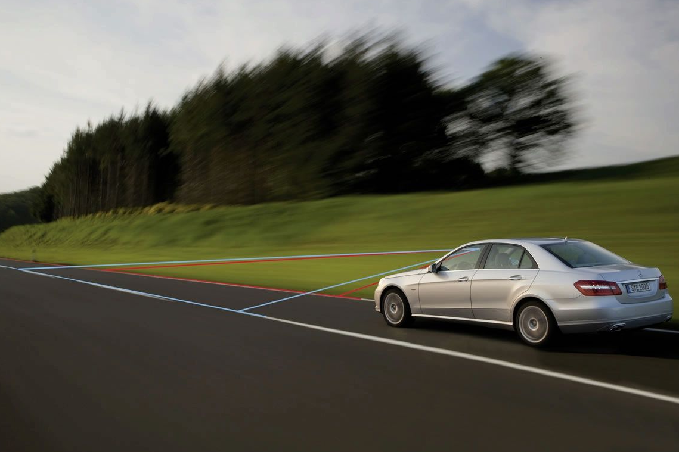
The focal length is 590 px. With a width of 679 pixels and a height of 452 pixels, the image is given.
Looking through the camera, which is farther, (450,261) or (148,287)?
(148,287)

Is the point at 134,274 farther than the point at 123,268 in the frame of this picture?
No

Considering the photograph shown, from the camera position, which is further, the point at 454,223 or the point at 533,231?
the point at 454,223

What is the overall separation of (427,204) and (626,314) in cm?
2252

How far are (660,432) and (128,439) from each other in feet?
12.8

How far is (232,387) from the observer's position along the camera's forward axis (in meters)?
5.83

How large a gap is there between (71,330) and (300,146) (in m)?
32.1

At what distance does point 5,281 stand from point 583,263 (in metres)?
19.1

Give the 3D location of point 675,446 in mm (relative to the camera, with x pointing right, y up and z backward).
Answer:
(2276, -1497, -3954)

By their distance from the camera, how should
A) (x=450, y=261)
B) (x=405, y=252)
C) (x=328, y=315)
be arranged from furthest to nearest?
1. (x=405, y=252)
2. (x=328, y=315)
3. (x=450, y=261)

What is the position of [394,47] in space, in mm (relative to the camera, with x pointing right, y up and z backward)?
(3539, 11376, -37245)

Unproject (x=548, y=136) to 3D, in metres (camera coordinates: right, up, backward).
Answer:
(14.01, 6.03, -38.98)

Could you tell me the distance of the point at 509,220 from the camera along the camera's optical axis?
2175cm

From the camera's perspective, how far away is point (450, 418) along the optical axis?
15.4ft

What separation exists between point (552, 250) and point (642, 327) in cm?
133

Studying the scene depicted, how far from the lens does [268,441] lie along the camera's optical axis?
14.2 feet

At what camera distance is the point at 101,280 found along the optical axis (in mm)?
19754

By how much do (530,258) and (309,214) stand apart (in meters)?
28.8

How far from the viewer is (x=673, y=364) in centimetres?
610

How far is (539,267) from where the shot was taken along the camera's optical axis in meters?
7.12

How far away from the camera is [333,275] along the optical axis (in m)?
17.4

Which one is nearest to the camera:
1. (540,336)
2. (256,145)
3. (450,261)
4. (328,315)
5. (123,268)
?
(540,336)

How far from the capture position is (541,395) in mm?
5232
